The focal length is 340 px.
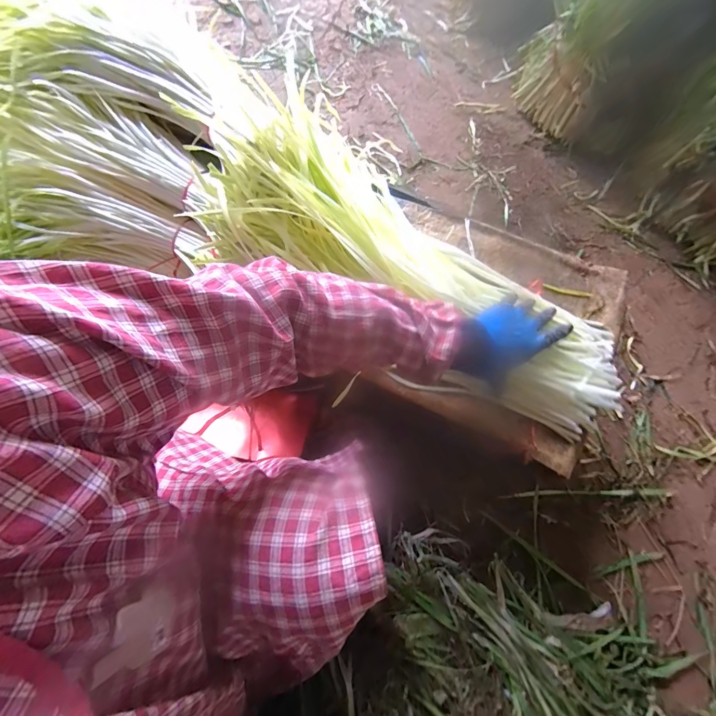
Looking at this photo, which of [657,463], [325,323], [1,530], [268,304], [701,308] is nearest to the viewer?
[1,530]

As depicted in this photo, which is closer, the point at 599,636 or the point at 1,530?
the point at 1,530

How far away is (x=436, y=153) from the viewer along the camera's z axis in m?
0.997

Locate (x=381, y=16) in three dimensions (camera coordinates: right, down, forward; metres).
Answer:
(0.082, -1.190, 1.180)

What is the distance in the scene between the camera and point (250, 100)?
763 mm

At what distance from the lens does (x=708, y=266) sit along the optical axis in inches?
35.18

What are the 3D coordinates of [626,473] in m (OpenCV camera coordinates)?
(0.586, 0.252, 0.739)

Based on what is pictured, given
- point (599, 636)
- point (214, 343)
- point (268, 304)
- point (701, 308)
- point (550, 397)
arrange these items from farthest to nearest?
1. point (701, 308)
2. point (599, 636)
3. point (550, 397)
4. point (268, 304)
5. point (214, 343)

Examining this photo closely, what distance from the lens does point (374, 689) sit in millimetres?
485

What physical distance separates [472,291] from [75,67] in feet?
2.131

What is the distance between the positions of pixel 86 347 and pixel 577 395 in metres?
0.507

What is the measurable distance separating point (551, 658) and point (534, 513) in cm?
23.2

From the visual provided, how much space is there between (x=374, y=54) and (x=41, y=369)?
55.54 inches

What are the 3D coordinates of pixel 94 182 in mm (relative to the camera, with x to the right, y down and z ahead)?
(-406, -270, 522)

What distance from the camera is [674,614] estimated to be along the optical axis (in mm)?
672

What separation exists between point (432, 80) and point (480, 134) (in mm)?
263

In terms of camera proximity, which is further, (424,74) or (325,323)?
(424,74)

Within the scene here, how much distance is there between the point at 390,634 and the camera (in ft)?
1.789

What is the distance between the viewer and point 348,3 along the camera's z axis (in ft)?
3.917

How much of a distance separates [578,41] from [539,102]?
156mm

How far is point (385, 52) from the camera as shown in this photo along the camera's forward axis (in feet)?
3.719

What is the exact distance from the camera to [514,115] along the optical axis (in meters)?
1.039

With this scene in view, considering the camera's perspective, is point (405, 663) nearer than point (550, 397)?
No
